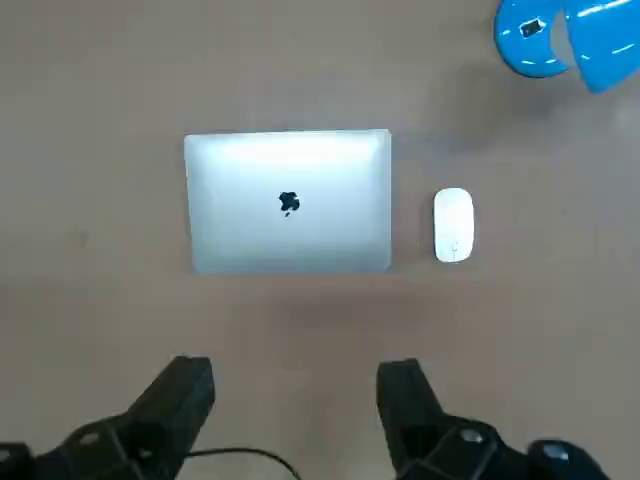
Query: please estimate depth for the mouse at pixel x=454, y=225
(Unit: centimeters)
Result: 57.9 cm
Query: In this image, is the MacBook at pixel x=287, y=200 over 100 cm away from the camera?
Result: No
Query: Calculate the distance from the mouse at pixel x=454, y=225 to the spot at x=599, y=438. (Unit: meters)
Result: 0.456 m
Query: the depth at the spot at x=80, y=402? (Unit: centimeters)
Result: 64.5 cm
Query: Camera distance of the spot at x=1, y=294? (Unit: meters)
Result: 0.614 m
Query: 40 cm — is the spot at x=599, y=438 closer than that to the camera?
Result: No
